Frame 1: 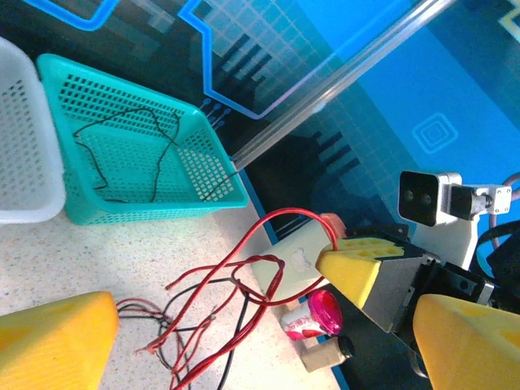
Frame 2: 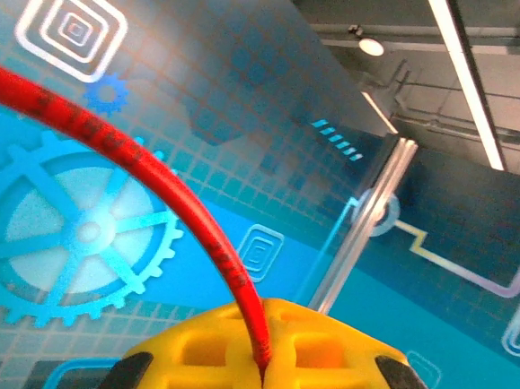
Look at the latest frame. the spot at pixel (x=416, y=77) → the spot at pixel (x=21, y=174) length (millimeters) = 4115
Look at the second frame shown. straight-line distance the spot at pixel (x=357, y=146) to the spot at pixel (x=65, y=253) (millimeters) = 605
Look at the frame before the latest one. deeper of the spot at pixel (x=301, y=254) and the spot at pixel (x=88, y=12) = spot at pixel (x=301, y=254)
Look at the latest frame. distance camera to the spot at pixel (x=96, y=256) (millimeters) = 487
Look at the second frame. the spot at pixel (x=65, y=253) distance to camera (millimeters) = 457
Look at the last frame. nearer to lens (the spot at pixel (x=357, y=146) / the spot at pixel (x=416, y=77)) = spot at pixel (x=357, y=146)
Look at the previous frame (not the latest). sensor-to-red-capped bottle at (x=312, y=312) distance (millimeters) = 636
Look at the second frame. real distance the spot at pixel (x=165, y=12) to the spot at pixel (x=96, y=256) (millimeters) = 338
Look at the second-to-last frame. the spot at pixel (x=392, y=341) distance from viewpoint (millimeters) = 731
